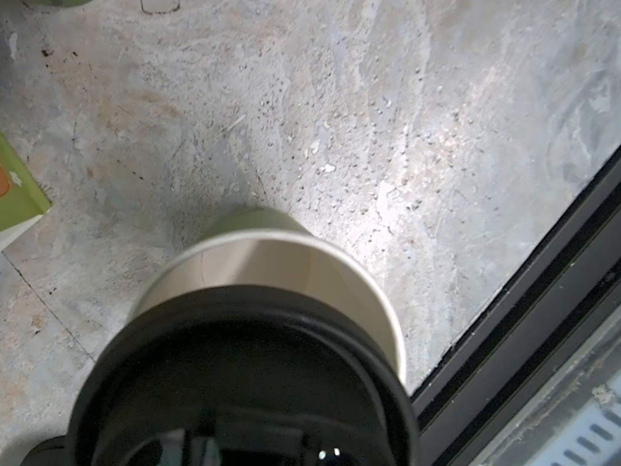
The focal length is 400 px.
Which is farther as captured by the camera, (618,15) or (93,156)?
(618,15)

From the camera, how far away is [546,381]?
0.882 feet

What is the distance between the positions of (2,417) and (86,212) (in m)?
0.148

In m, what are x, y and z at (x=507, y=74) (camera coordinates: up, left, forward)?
(0.071, -0.092, 0.220)

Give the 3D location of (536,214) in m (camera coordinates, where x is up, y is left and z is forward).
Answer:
(0.008, -0.117, 0.241)

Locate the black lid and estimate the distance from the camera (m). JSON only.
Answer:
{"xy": [241, 372], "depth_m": 0.077}

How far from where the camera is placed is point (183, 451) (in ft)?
0.236

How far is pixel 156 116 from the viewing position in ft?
0.651

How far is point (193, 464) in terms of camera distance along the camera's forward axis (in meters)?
0.071

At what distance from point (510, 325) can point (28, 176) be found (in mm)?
282

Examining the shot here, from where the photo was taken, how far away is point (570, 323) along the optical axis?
0.868 feet

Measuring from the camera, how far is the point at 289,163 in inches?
8.45

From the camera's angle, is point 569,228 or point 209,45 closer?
point 209,45

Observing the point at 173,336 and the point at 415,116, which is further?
the point at 415,116

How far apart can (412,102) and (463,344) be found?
0.442ft

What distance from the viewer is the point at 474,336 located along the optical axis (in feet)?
0.832

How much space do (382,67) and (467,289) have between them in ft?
0.409

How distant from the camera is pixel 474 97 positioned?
0.724 feet
